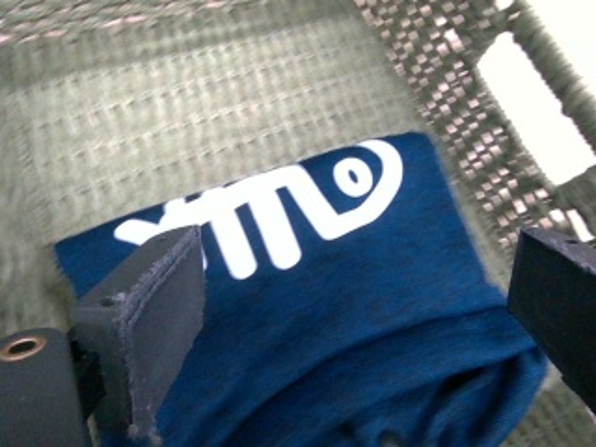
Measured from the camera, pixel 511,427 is 22.1cm away.
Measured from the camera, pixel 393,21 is 27.8cm away.
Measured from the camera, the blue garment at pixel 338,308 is 23.5cm away.
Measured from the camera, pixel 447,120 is 26.2cm away.
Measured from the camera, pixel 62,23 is 27.3cm away.
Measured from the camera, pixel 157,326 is 7.6cm away.
